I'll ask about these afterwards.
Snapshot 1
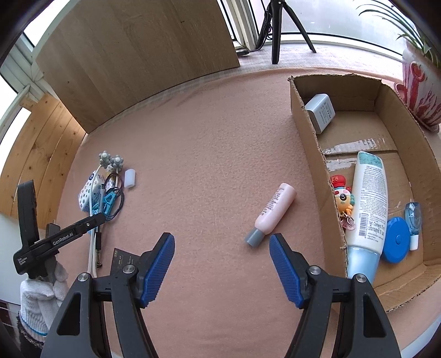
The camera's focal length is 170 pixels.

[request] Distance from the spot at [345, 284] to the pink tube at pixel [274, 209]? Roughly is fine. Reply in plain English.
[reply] The Euclidean distance from the pink tube at pixel [274, 209] to the spot at [345, 284] measures 4 inches.
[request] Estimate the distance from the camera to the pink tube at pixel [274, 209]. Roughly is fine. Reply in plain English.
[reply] The camera depth at the pink tube at pixel [274, 209] is 6 inches.
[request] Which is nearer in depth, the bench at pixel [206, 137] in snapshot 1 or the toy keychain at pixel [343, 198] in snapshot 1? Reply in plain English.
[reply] For the bench at pixel [206, 137] in snapshot 1 versus the toy keychain at pixel [343, 198] in snapshot 1, closer to the camera is the toy keychain.
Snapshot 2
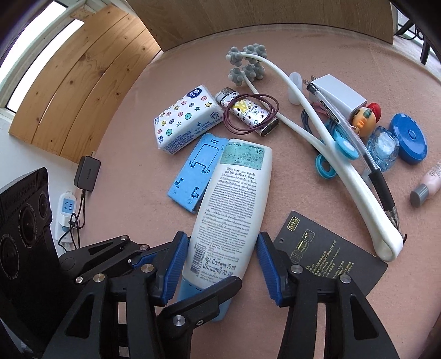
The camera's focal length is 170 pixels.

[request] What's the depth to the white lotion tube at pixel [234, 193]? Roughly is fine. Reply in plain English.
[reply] The distance between the lens and the white lotion tube at pixel [234, 193] is 4 inches.
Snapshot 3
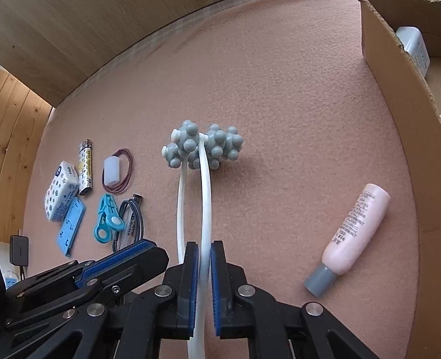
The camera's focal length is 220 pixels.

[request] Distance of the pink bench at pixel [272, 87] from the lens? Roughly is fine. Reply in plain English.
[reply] The pink bench at pixel [272, 87] is at a depth of 7 inches.
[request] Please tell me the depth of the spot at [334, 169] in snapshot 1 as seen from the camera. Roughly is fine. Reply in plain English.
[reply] The range from the camera to the spot at [334, 169] in snapshot 1 is 7 inches.
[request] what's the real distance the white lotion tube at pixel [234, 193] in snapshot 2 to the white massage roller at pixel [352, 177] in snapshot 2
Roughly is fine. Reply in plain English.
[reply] Between the white lotion tube at pixel [234, 193] in snapshot 2 and the white massage roller at pixel [352, 177] in snapshot 2, the distance is 3 inches.
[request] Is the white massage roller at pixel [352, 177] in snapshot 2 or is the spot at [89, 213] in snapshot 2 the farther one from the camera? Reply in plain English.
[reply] Between the white massage roller at pixel [352, 177] in snapshot 2 and the spot at [89, 213] in snapshot 2, the more distant from the lens is the spot at [89, 213] in snapshot 2.
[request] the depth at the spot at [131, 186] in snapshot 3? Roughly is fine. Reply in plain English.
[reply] The spot at [131, 186] in snapshot 3 lies at roughly 8 inches from the camera.
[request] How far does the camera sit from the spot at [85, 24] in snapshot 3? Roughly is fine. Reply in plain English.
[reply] From where the picture was taken, the spot at [85, 24] in snapshot 3 is about 10 inches away.
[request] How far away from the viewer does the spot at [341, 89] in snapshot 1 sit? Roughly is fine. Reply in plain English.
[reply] From the lens, the spot at [341, 89] in snapshot 1 is about 6 inches away.
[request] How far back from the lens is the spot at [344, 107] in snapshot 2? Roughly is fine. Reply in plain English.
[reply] The spot at [344, 107] in snapshot 2 lies at roughly 4 inches from the camera.
